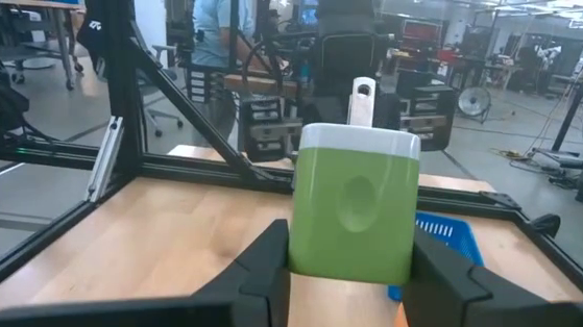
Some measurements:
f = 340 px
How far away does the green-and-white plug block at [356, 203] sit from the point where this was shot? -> 8.0 centimetres
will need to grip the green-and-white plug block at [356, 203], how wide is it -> 2.9 centimetres
